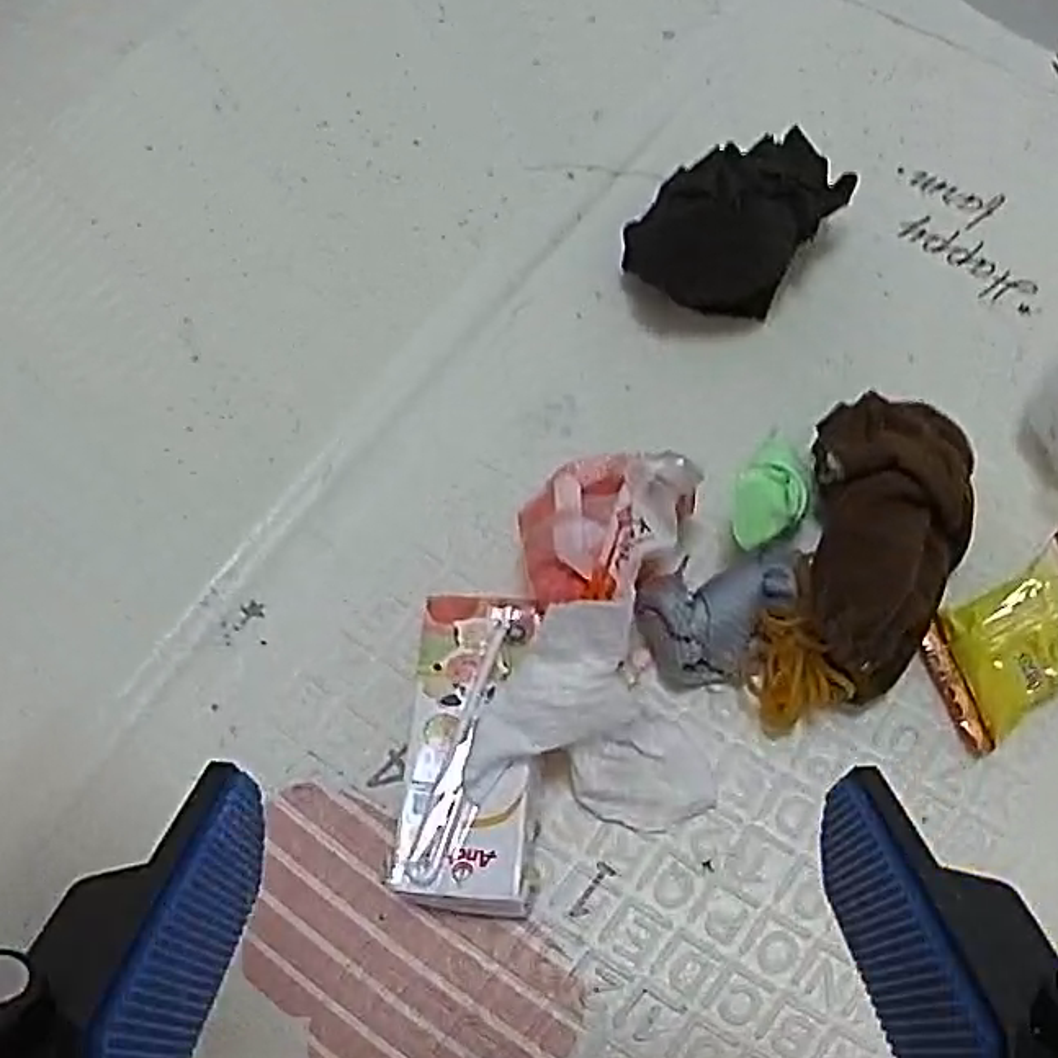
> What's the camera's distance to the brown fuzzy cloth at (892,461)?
Looks like 14.7in.
